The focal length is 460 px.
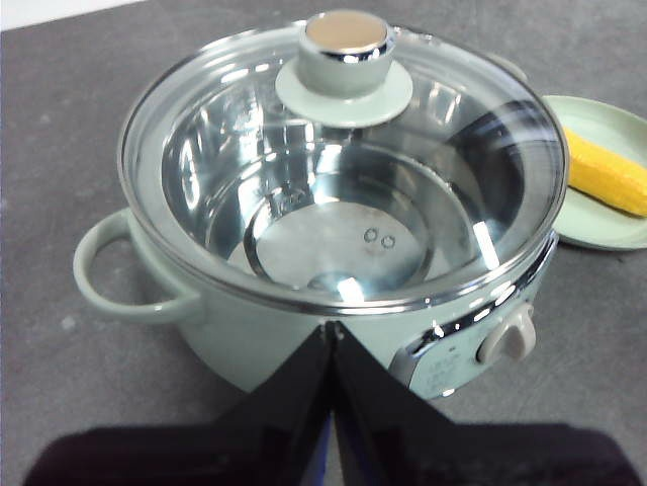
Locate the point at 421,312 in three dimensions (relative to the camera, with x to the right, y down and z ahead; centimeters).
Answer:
(3.9, 2.9, 19.7)

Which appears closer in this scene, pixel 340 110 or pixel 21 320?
pixel 340 110

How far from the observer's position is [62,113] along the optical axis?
1.614 ft

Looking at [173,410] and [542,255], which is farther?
[173,410]

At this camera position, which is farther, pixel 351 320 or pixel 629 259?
pixel 629 259

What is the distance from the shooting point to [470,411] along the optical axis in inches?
11.83

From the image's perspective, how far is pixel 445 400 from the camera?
1.003ft

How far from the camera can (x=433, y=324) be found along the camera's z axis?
20.4 centimetres

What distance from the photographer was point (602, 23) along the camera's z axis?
62.6cm

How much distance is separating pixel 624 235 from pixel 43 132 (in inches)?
22.10

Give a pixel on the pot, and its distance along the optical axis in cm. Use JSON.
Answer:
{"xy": [334, 233], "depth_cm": 31.3}

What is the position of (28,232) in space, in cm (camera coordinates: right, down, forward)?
(-25.6, -1.0, 39.0)

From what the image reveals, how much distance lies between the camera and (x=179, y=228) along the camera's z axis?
0.21 metres

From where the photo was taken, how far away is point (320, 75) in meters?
0.21

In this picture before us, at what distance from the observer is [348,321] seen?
0.19 m

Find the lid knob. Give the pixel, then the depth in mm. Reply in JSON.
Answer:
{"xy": [346, 46], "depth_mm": 207}

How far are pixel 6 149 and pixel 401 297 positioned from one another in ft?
1.49

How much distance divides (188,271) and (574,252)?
12.62 inches

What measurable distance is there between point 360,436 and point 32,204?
0.43 m
